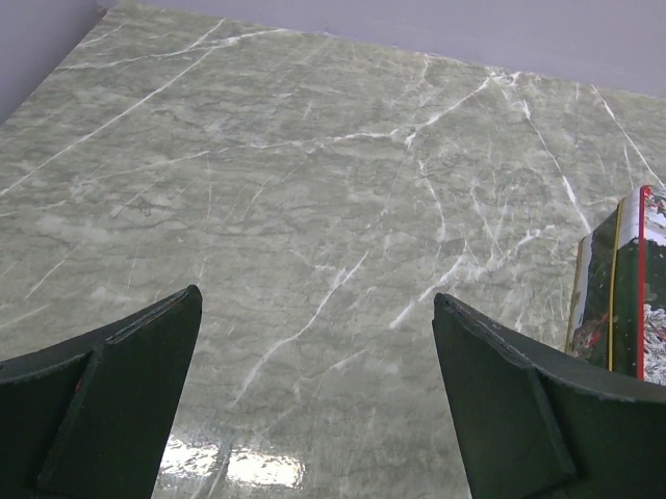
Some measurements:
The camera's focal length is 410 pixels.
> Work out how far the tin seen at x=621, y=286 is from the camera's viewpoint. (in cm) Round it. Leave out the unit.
23
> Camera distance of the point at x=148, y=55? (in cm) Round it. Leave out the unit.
39
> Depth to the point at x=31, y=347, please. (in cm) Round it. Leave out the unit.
22
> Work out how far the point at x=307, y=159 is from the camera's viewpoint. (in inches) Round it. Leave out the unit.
13
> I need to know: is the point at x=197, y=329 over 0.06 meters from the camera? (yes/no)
yes
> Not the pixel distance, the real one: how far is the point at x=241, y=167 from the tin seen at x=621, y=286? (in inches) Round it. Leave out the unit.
10
